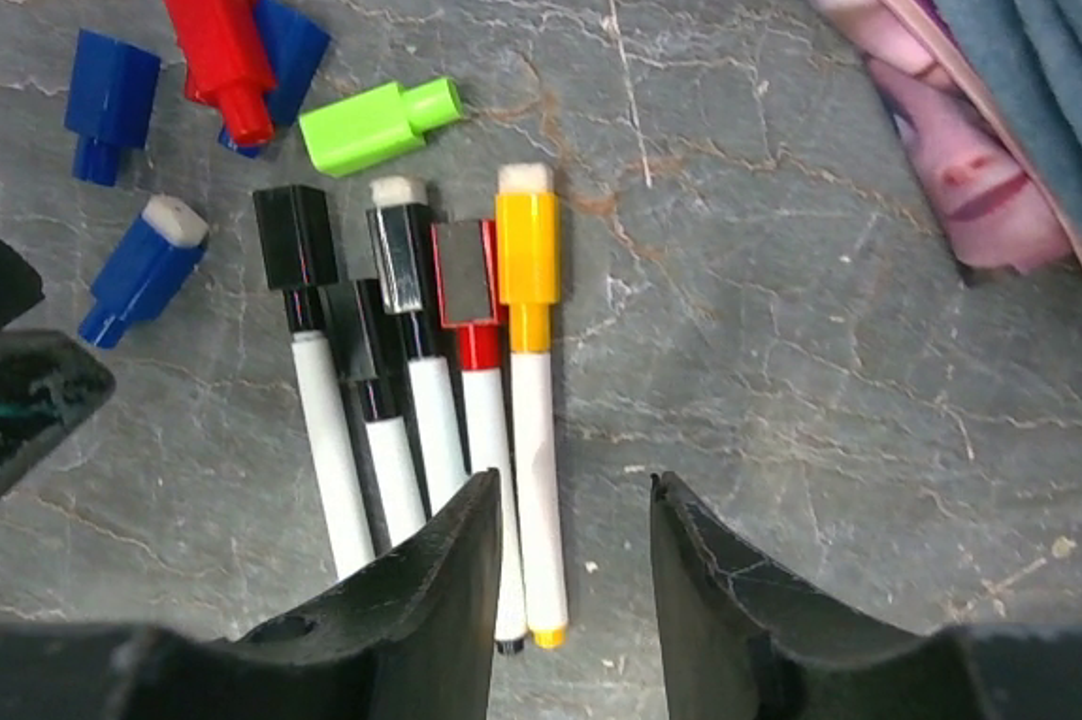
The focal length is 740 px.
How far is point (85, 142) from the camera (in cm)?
17.0
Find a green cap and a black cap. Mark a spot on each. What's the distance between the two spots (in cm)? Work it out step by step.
Green cap: pixel (355, 132), depth ≈ 16.0 cm
Black cap: pixel (293, 212), depth ≈ 16.5 cm
Difference across the image ≈ 2.2 cm
Depth difference = 16.5 − 16.0 = 0.5 cm
Distance = √(difference across the image² + depth difference²) = √(2.2² + 0.5²) = 2.3 cm
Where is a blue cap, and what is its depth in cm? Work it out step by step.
Location: (114, 85)
Opposite edges: (94, 181), (121, 42)
Size in the image = √((121 − 94)² + (181 − 42)²) = 142 px
Real size ≈ 3.2 cm
Distance = focal length × real size / size in the image = 740 × 3.2 / 142 = 16.7 cm
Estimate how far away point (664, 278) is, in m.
0.17
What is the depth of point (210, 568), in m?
0.20
